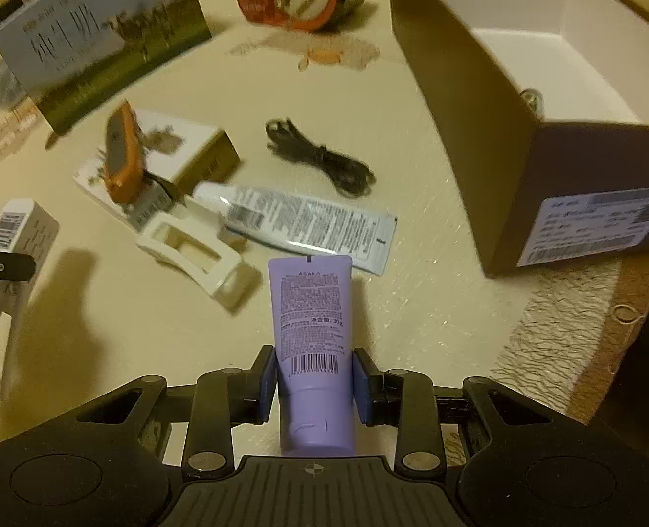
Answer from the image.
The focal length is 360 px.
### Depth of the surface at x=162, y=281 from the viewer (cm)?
24.9

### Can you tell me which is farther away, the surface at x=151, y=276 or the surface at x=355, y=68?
surface at x=355, y=68

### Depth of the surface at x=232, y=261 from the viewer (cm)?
21.5

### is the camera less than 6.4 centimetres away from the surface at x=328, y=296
No.

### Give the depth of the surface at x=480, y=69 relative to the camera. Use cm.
15.2

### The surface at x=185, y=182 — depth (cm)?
25.6

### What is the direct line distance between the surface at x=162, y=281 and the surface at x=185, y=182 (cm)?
7.6

